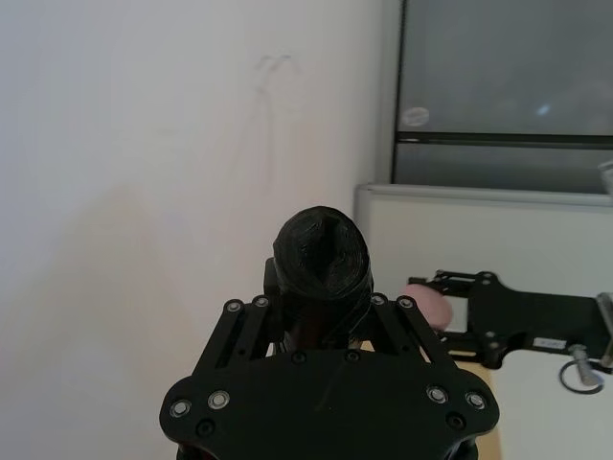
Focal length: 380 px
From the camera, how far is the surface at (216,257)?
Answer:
Approx. 12.8 in.
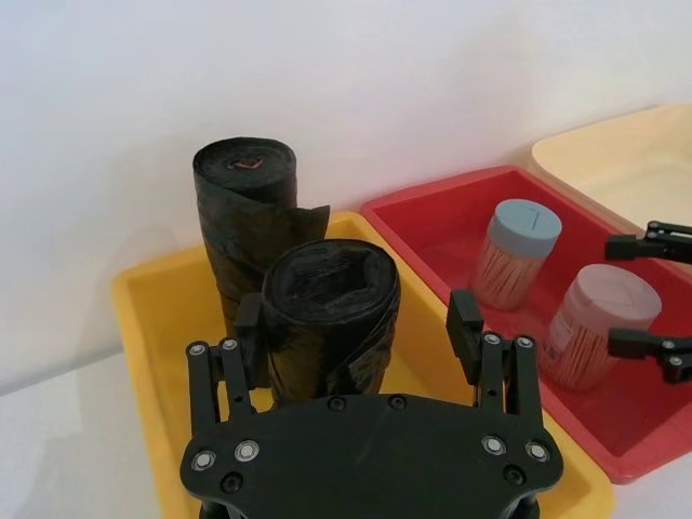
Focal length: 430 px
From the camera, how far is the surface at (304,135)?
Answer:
Approx. 11.6 in.
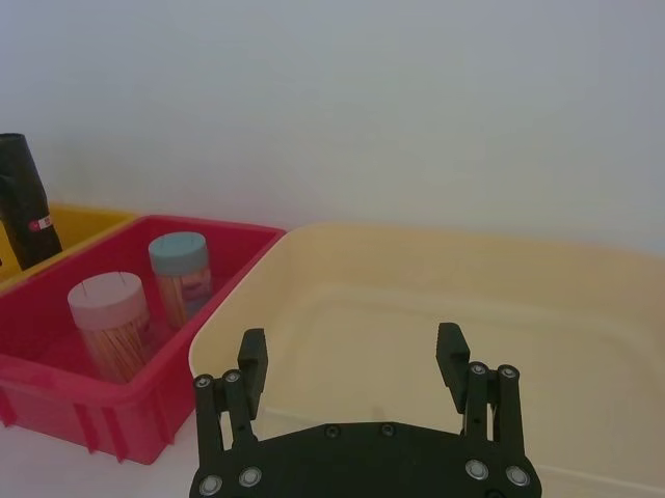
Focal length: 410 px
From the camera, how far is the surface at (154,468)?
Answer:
Approx. 10.4 in.
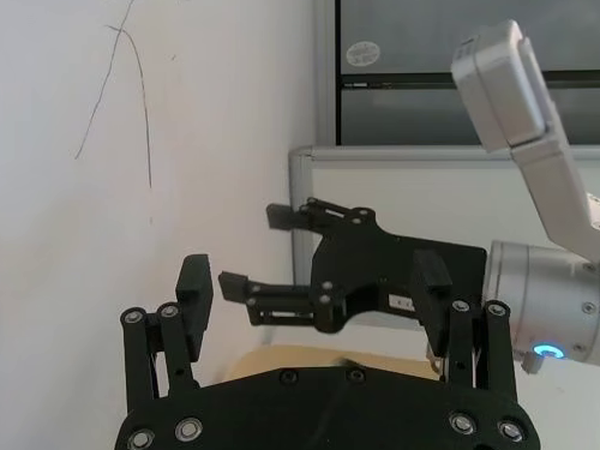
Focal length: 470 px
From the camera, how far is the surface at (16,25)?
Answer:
Approx. 7.8 in.
